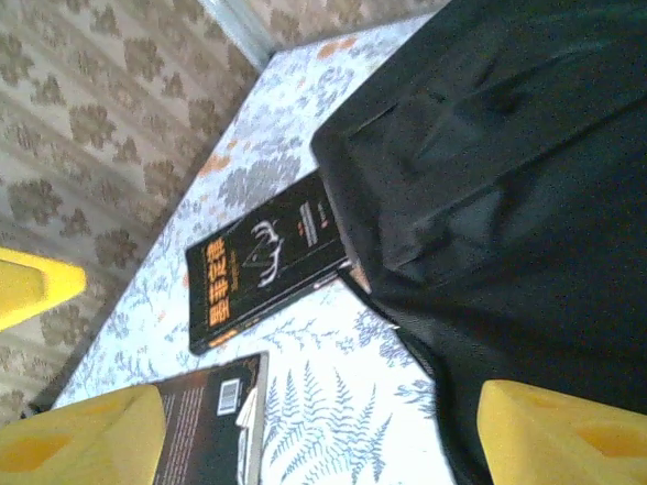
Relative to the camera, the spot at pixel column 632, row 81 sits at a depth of 21.3 cm.
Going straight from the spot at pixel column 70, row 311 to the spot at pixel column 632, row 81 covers 73.3 cm.
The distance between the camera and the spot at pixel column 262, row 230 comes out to 49.8 cm.
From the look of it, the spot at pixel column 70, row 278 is 27.7 cm from the camera.
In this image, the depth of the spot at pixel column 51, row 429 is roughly 7.1 cm.
